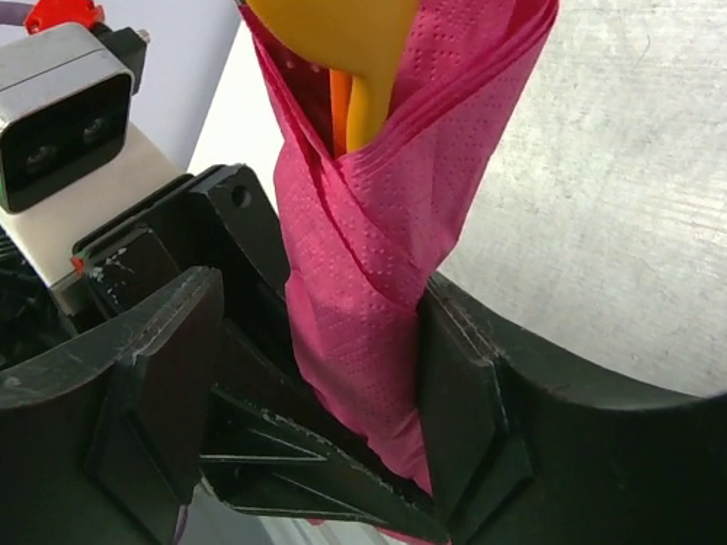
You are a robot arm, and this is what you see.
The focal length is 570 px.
Q1. Which side of the fingers is the napkin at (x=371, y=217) on, and how far over?
A1. Right: 13mm

